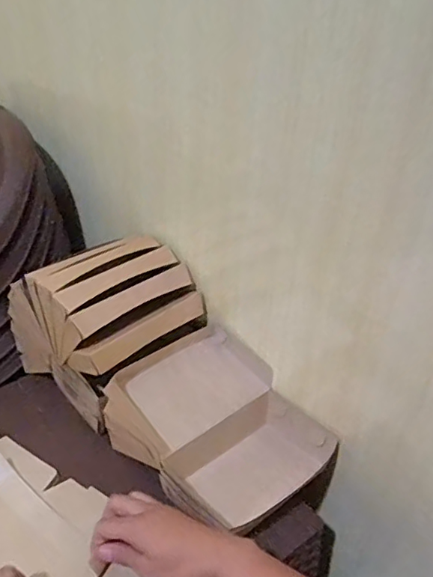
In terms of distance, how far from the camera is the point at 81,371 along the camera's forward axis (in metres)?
0.660

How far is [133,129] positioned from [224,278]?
9.31 inches

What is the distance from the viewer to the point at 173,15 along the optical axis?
2.045ft

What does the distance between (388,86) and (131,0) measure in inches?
14.11

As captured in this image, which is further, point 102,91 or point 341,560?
point 102,91

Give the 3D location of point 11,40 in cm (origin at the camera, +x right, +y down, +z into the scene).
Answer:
(-32.8, -39.3, 90.5)

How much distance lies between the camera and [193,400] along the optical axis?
2.187 feet

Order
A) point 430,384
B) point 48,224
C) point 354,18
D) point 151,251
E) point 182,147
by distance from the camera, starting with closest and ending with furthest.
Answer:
1. point 354,18
2. point 430,384
3. point 182,147
4. point 151,251
5. point 48,224

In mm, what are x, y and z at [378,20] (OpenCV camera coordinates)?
(120, -199, 447)

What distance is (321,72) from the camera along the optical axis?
0.496 metres

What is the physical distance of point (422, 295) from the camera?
1.612ft

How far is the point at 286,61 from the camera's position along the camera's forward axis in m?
0.518

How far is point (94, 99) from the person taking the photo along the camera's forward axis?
79.4 cm

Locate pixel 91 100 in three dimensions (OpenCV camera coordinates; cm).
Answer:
(-17.7, -26.3, 80.1)

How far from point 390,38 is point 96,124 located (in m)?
0.477

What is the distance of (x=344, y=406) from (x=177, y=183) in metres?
0.336

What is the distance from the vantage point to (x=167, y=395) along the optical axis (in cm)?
66.1

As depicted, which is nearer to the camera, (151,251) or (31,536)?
(31,536)

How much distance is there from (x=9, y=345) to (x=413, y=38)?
63.9cm

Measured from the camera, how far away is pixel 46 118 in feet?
2.987

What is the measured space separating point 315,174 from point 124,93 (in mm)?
328

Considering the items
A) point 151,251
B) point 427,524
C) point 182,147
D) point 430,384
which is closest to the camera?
point 430,384
